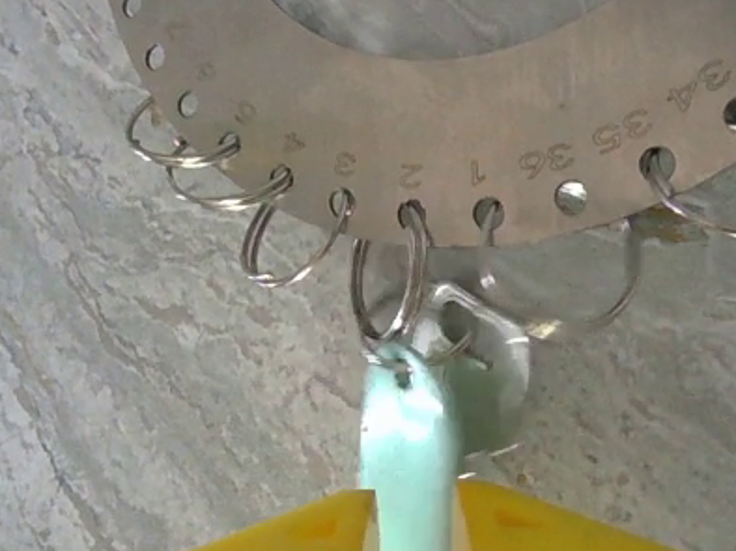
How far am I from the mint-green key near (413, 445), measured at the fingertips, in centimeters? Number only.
1.1
